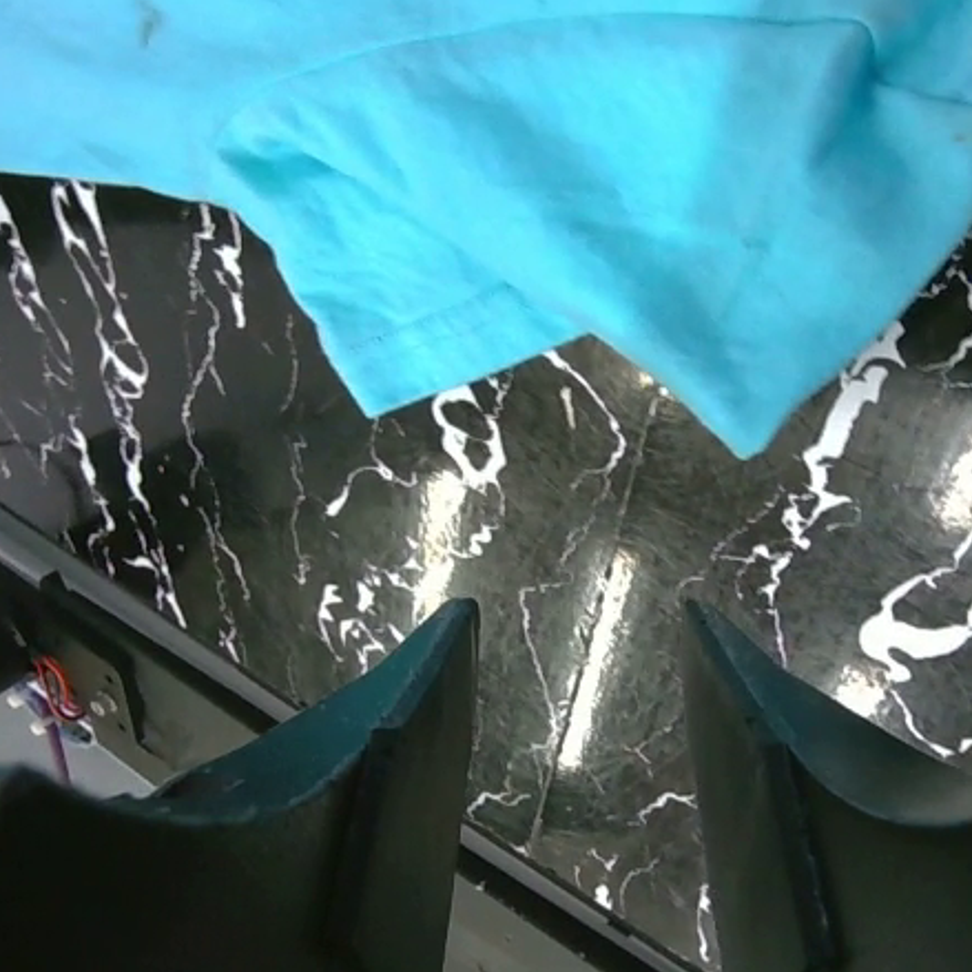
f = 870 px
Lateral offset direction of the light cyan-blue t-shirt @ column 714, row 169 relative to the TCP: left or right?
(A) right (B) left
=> (A) right
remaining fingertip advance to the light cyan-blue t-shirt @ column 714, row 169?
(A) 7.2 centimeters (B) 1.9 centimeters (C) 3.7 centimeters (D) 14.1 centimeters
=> (A) 7.2 centimeters
